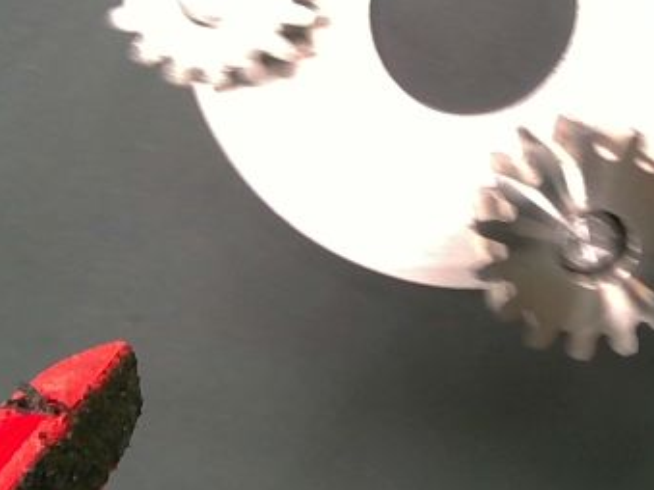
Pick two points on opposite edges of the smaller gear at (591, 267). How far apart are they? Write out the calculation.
Actual size ≈ 4.9 cm
Endpoints: (591, 128), (591, 357)
Size in the image = 357 - 128 = 229 px
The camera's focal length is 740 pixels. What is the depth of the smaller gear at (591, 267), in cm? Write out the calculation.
Distance from the camera = focal length · actual size / size in the image = 740 · 4.9 / 229 = 15.8 cm
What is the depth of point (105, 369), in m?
0.09
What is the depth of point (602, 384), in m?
0.20
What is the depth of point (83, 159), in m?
0.19
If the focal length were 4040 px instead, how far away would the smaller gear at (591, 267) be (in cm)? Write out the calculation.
Distance from the camera = focal length · actual size / size in the image = 4040 · 4.9 / 229 = 86.4 cm
